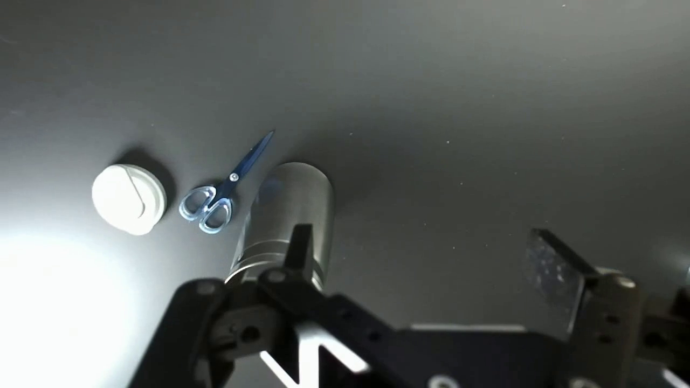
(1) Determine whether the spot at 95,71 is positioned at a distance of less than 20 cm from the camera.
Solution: No.
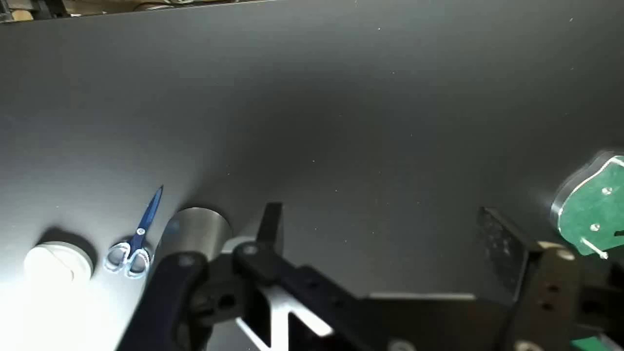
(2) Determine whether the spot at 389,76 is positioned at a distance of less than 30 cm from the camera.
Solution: No.
